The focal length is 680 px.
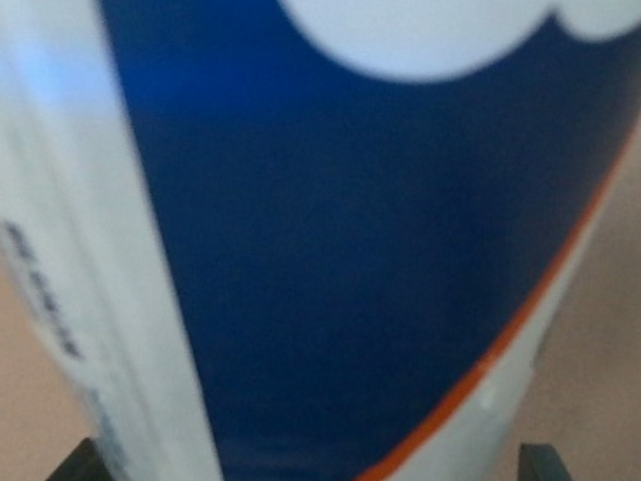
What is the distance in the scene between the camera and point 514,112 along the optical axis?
59 millimetres

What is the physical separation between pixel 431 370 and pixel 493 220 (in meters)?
0.02

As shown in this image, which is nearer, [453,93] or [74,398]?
[453,93]

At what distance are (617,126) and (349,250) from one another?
31 mm

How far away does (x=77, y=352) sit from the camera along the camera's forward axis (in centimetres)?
7.9

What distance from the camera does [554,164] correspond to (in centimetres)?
6.5

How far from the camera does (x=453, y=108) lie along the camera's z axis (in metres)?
0.06

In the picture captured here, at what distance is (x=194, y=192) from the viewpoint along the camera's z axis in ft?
0.20

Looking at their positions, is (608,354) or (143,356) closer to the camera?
(143,356)

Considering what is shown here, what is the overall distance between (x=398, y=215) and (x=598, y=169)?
0.02m

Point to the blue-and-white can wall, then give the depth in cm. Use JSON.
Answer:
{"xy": [375, 187], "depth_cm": 6.1}

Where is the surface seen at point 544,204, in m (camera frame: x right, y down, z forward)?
(0.023, -0.004, 0.068)

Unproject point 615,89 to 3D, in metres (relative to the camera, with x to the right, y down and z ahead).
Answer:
(0.028, -0.014, 0.063)

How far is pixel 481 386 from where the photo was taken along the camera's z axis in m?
0.08

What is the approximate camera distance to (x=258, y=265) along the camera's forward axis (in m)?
0.07

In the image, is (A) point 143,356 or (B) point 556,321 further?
(B) point 556,321

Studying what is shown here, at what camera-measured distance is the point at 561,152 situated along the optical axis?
2.53 inches
